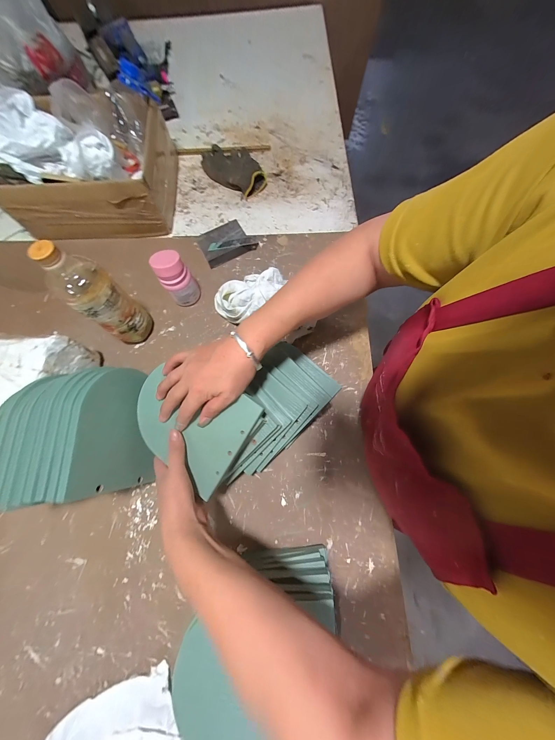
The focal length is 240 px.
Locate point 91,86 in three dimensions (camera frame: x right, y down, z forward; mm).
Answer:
(-526, -798, 677)

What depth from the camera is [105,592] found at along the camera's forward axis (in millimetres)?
369

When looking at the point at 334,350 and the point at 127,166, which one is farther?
the point at 127,166

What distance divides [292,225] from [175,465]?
54.9 cm

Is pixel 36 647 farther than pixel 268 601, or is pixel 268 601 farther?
pixel 36 647

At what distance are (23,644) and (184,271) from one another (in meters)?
0.622

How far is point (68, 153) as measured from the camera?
46.1 cm

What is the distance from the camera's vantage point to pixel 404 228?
23.7 cm

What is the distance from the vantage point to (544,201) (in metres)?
0.140

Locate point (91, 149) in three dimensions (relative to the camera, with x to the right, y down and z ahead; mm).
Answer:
(-357, -422, 460)

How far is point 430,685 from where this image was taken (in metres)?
0.141

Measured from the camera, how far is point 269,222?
22.22 inches

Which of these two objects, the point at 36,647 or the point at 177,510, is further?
the point at 36,647

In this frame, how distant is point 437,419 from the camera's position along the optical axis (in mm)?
183

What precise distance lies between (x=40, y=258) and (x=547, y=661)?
1.721 ft

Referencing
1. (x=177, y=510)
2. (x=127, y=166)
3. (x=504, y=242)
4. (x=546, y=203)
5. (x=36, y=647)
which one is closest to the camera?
(x=546, y=203)

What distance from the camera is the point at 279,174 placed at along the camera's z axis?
1.996 ft

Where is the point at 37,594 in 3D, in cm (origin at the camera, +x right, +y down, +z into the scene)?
(-37.1, 34.7, 37.1)

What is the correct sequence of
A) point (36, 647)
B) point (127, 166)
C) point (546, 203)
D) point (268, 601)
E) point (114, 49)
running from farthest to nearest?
point (114, 49) > point (127, 166) > point (36, 647) > point (268, 601) > point (546, 203)

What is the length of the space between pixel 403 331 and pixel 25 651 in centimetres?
68.8

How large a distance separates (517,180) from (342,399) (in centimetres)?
33.3

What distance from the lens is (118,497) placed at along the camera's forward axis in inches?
15.83
